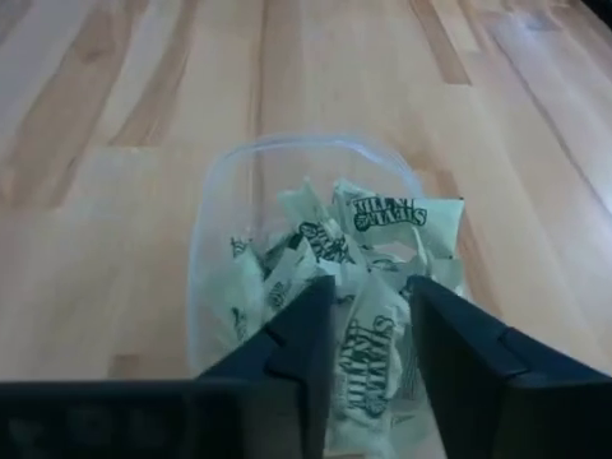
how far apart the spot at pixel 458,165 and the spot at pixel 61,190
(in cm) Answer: 22.7 cm.
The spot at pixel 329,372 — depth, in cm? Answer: 9.2 cm.
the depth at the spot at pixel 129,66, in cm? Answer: 30.6 cm.
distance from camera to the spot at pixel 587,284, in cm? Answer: 20.3 cm.
